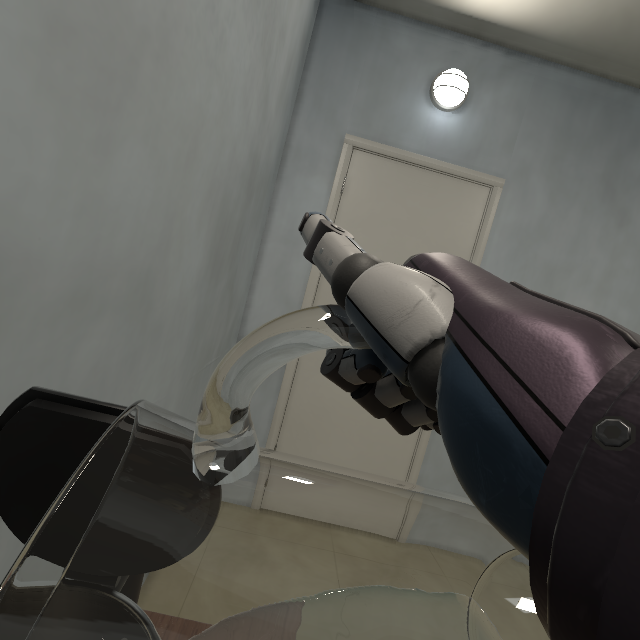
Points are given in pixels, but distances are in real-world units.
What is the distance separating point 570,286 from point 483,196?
0.71 meters

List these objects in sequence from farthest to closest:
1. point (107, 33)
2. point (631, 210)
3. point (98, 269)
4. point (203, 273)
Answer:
1. point (631, 210)
2. point (203, 273)
3. point (98, 269)
4. point (107, 33)

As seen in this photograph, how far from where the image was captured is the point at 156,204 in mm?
654

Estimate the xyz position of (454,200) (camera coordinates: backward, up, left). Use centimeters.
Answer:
(-190.1, 65.4, -73.6)

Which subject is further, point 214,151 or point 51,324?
point 214,151

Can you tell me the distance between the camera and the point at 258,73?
3.522ft

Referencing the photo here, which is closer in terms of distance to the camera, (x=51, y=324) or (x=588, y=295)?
(x=51, y=324)

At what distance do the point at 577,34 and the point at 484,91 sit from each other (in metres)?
0.43

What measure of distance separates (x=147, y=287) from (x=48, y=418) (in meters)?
0.60

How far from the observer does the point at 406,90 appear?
1839 mm

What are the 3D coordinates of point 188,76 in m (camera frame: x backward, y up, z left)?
(-0.651, 0.456, 0.246)

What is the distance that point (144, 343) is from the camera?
29.84 inches

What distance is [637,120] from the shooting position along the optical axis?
1890 mm

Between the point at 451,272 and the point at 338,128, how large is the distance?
2.02m

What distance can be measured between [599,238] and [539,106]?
793 millimetres

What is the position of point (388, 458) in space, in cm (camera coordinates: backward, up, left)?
(-201.3, -80.3, -39.7)

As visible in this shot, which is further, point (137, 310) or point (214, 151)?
point (214, 151)

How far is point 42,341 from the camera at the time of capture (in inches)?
17.76

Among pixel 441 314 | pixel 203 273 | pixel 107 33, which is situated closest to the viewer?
pixel 441 314

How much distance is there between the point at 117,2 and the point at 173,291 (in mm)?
537

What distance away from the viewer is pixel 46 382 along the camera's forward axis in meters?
0.48

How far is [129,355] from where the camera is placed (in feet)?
2.31

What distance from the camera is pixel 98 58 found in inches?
16.64
